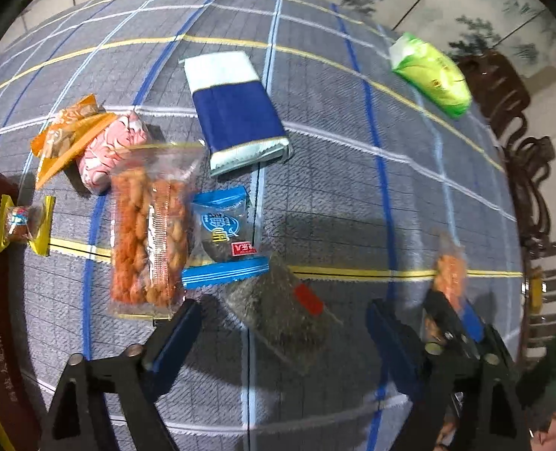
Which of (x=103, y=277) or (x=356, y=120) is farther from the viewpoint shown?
(x=356, y=120)

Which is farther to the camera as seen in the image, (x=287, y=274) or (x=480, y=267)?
(x=480, y=267)

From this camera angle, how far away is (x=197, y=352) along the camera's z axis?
0.113 meters

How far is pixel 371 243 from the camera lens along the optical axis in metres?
0.161

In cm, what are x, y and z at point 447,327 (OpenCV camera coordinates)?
(12.5, 7.4, 12.5)

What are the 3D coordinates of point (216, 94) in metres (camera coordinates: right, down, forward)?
(-0.044, -0.094, 0.142)

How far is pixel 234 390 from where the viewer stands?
0.112m

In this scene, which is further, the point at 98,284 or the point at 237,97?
the point at 237,97

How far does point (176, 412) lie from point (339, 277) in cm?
14.0

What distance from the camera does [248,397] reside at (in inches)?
4.44

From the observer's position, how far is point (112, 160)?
4.18 inches

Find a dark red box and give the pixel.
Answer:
(0, 303)

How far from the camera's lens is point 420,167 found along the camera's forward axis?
20.2 cm

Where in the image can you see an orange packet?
(72,134)

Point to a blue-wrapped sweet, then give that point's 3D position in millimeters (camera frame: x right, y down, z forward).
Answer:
(222, 239), at (-27, 7, 111)

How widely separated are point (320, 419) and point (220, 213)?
154 millimetres

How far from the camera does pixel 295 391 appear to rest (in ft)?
0.396

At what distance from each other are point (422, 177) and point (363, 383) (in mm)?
197

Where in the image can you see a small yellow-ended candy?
[23,224]

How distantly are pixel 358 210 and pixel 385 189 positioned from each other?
0.125ft

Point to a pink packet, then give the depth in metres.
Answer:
(113,152), 0.106 metres

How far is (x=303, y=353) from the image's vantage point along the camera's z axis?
0.104 metres

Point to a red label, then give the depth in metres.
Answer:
[309,300], 0.113 metres
